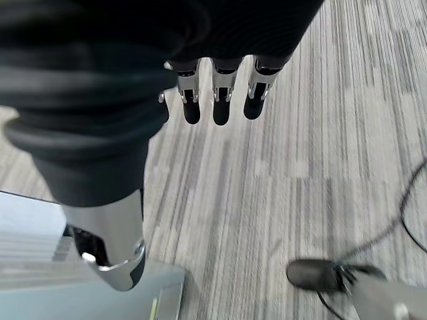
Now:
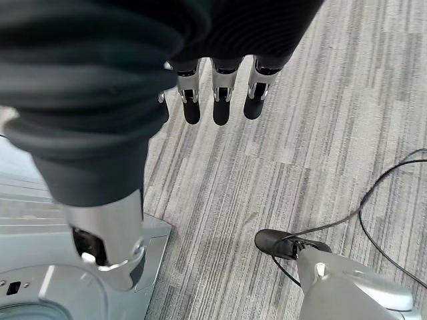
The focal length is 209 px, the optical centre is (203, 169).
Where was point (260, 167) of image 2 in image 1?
[275, 185]
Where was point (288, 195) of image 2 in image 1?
[314, 213]
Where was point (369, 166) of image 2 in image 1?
[396, 164]
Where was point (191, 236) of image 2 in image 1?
[210, 280]
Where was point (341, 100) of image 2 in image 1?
[345, 103]
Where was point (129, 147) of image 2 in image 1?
on the gripper
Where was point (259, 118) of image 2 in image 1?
[262, 136]
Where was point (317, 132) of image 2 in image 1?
[328, 139]
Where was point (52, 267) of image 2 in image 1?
out of view
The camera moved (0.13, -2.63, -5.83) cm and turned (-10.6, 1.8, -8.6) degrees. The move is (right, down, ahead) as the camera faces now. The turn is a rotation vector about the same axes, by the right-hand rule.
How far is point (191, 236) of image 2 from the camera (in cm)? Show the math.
In image 1: (210, 280)
Lens distortion: small
With the camera's turn undone = (210, 280) rotated by (10.6, -1.8, 8.6) degrees = (190, 234)
Disparity in y = 234 - 236 = -2 px, too small to triangulate
Depth ≈ 63.9 cm
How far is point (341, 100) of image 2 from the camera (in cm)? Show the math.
In image 1: (345, 103)
Lens distortion: small
With the camera's turn undone = (345, 103) rotated by (10.6, -1.8, 8.6) degrees = (356, 83)
Disparity in y = 83 - 100 = -17 px
Pixels from centre = 83 - 169 = -86 px
Depth = (focal length * move down - pixels from centre * move ahead) / disparity = (209 * (-2.63) - (-86) * (-5.83)) / (-17) = (-549.67 - 501.38) / (-17) = -1051.05 / (-17) = 61.8 cm
